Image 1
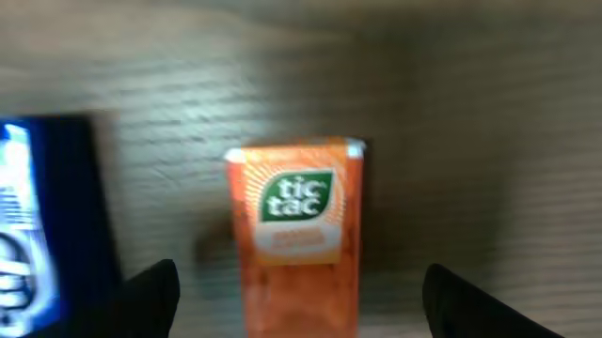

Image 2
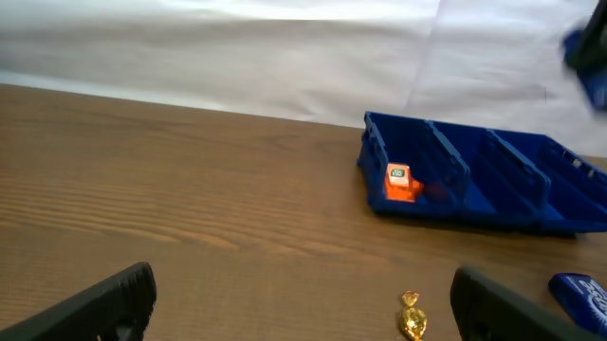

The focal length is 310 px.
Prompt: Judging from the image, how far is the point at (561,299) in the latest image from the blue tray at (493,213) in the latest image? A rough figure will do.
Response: roughly 0.11 metres

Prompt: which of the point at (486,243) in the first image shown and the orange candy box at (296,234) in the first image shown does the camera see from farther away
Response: the point at (486,243) in the first image shown

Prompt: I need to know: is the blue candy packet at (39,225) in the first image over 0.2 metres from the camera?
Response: no

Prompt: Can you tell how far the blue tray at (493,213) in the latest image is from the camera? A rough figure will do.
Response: roughly 0.38 metres

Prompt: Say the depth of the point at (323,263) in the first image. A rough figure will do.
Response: roughly 0.09 metres

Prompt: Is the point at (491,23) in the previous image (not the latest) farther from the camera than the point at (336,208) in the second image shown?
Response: no

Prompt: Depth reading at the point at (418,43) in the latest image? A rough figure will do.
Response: roughly 0.51 metres

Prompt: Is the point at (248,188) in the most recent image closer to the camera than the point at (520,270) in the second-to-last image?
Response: no

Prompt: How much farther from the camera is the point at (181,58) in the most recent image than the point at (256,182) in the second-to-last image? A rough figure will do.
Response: 0.47 metres

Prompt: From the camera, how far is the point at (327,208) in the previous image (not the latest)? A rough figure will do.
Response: roughly 0.09 metres

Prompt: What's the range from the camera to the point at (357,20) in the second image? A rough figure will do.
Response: roughly 0.50 metres

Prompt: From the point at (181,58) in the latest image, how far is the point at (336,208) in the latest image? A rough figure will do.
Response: roughly 0.39 metres

